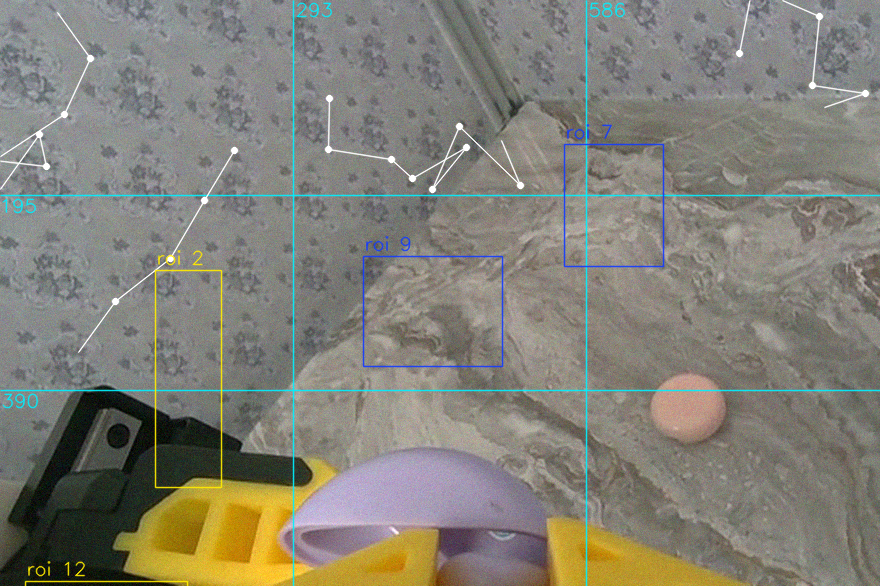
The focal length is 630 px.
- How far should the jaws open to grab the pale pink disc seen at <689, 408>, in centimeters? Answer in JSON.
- {"answer_cm": 4.9}
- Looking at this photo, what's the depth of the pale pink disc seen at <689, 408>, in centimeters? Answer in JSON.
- {"answer_cm": 42.0}
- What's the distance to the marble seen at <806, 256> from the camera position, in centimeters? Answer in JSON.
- {"answer_cm": 47.2}
